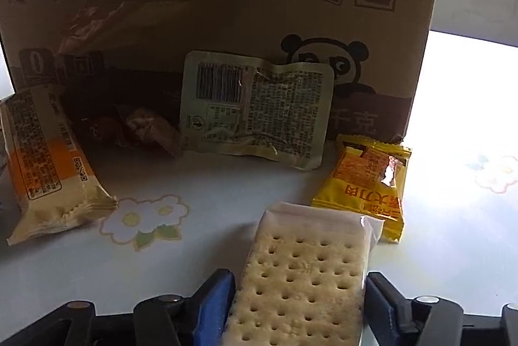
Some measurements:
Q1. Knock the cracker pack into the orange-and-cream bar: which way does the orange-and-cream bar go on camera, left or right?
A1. left

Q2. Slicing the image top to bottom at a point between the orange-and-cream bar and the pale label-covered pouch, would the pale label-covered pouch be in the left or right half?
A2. right

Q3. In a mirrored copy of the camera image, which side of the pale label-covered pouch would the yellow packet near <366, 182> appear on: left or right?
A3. left

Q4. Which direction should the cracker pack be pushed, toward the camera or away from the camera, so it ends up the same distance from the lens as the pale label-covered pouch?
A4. away from the camera

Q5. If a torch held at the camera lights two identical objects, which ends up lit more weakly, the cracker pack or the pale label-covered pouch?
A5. the pale label-covered pouch

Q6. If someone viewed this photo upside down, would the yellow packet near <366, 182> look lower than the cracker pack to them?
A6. yes

